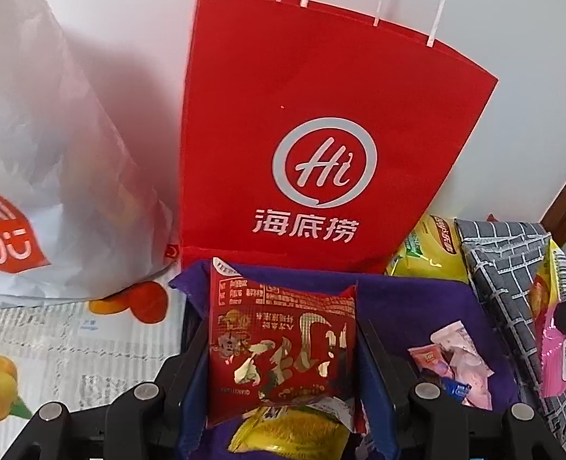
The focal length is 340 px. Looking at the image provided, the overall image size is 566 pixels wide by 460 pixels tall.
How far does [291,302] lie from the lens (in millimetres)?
101

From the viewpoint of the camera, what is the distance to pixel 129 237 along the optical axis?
26.8cm

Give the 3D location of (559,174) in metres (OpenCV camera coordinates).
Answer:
(0.524, -0.112, 0.468)

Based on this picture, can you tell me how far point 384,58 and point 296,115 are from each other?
0.075 meters

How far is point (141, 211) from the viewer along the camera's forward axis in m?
0.280

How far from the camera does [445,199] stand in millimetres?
464

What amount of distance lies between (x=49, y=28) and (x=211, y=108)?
13.1 cm

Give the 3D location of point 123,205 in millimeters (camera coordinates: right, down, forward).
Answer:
(-132, -21, 253)

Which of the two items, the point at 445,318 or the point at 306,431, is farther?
the point at 445,318

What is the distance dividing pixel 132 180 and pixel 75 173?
0.077 m

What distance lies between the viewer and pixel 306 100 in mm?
218

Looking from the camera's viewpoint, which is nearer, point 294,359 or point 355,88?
point 294,359

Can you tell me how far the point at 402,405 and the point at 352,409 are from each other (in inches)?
1.39

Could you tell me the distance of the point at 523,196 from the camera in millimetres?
491

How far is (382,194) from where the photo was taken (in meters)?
0.283

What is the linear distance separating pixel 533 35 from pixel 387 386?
465 millimetres

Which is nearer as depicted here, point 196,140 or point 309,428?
point 309,428

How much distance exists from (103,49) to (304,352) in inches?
12.32

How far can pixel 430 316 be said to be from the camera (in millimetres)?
352

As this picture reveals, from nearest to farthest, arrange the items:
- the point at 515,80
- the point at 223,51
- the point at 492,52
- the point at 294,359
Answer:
the point at 294,359 → the point at 223,51 → the point at 492,52 → the point at 515,80

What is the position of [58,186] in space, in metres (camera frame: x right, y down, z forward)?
(-0.145, -0.029, 0.181)

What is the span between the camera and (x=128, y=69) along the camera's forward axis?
26.9 centimetres

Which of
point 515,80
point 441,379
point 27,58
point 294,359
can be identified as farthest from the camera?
point 515,80
